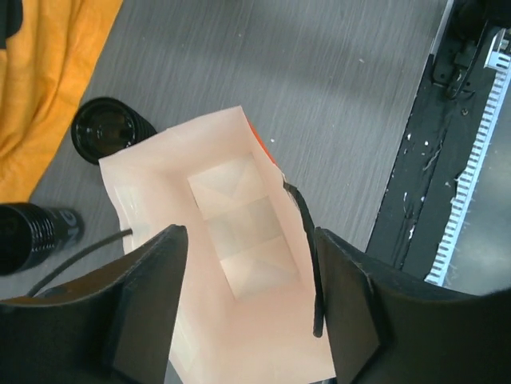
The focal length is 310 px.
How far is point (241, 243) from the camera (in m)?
0.490
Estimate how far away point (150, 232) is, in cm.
24.2
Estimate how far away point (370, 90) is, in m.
0.485
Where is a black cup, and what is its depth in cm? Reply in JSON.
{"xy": [107, 127], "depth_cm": 41.7}
